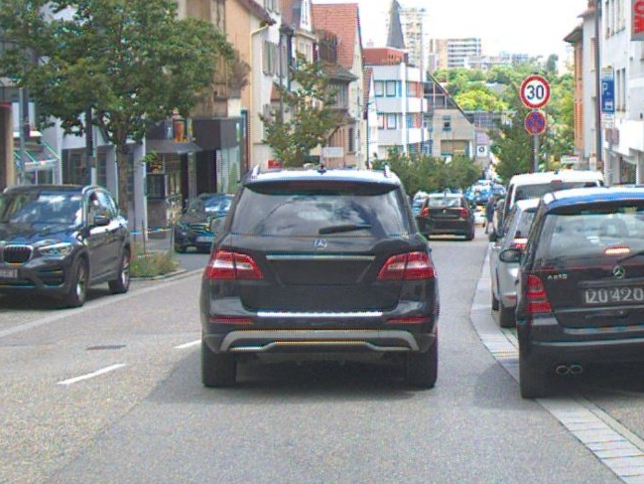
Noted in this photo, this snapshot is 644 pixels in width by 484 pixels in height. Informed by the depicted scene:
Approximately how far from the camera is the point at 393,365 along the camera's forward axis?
42.9ft

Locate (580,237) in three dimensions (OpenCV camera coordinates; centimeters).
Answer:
(206, -3, 1265)

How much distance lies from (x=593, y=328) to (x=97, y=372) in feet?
15.7

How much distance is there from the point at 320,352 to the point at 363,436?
1.78 m

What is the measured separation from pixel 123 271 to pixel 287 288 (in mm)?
14495

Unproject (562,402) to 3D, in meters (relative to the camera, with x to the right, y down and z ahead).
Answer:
(1.84, 1.17, 12.23)

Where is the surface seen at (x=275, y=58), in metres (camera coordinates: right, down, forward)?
(-2.19, -8.38, 77.63)

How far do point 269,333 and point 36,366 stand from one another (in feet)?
13.6

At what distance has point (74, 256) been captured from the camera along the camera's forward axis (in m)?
23.5

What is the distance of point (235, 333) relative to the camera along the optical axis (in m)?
12.2

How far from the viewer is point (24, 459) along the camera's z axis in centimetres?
974

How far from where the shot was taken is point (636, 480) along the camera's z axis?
29.2 ft

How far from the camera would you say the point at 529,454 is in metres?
9.87

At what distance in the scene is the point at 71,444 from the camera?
404 inches

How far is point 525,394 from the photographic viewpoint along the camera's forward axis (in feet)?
42.0

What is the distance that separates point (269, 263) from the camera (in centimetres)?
1200
